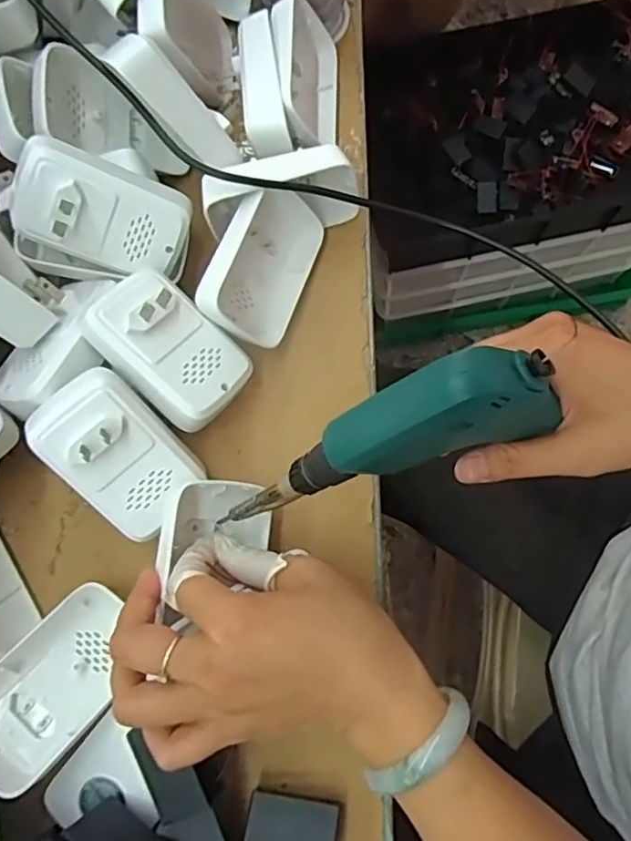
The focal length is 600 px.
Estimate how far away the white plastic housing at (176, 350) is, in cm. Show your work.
Edge pixels: (107, 292), (226, 407)
True size ≈ 9.7 cm
Apparent size = √((226 - 107)² + (407 - 292)²) = 165 px
Distance = focal length × true size / apparent size = 600 × 9.7 / 165 = 35.3 cm
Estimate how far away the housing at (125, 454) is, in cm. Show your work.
Edge pixels: (31, 414), (159, 532)
True size ≈ 9.6 cm
Apparent size = √((159 - 31)² + (532 - 414)²) = 174 px
Distance = focal length × true size / apparent size = 600 × 9.6 / 174 = 33.1 cm
